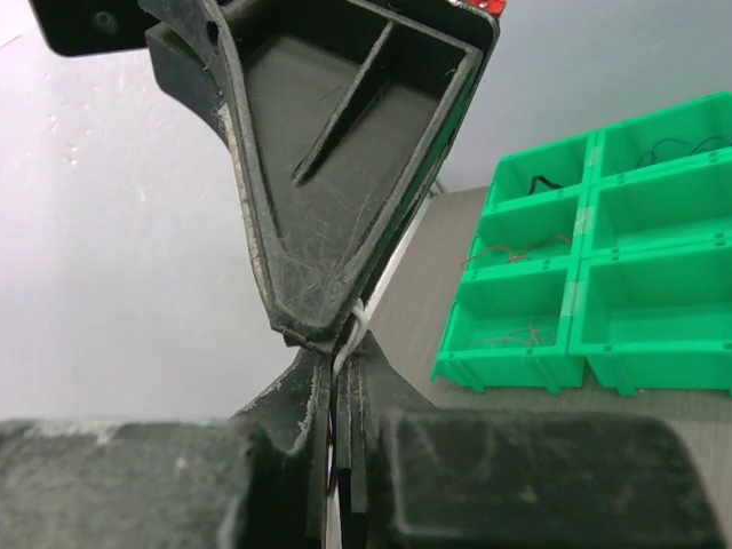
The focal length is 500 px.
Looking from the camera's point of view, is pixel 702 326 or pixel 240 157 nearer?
pixel 240 157

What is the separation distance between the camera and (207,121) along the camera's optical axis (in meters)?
0.158

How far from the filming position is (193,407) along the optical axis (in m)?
0.624

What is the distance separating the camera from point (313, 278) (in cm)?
9.9

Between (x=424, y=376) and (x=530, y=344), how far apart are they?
0.478 feet

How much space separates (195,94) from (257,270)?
0.273 feet

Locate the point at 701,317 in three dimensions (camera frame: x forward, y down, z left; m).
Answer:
(0.500, 0.043, -0.337)

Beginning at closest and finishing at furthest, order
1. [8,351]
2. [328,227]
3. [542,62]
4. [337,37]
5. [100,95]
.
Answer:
[328,227] → [337,37] → [8,351] → [100,95] → [542,62]

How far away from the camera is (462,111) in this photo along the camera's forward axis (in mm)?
133

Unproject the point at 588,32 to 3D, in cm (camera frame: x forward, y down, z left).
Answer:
(66.5, -32.4, -29.8)

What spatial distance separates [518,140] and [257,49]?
77.9 cm

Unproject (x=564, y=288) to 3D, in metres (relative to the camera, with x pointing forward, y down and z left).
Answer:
(0.562, 0.016, -0.224)

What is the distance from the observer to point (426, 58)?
4.92 inches

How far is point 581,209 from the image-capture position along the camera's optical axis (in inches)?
23.02

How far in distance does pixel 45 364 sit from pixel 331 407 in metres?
0.546

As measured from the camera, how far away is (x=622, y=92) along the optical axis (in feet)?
2.309

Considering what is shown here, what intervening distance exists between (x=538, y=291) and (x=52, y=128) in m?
0.575

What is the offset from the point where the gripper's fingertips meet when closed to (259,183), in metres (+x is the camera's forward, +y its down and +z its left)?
(-0.041, -0.039, 0.016)

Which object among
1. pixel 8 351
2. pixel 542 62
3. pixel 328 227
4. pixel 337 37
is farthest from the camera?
pixel 542 62

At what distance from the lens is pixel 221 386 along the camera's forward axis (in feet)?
2.144

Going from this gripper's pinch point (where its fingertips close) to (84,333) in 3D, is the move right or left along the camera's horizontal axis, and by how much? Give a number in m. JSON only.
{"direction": "left", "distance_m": 0.307}

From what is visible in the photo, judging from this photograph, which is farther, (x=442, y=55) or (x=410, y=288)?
(x=410, y=288)

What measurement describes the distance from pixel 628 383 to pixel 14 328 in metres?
0.614

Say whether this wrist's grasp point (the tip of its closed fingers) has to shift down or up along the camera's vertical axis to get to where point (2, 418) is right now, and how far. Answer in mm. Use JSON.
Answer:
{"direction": "down", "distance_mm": 126}

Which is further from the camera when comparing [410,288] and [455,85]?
[410,288]

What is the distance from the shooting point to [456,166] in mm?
932

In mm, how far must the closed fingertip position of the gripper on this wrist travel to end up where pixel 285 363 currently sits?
602
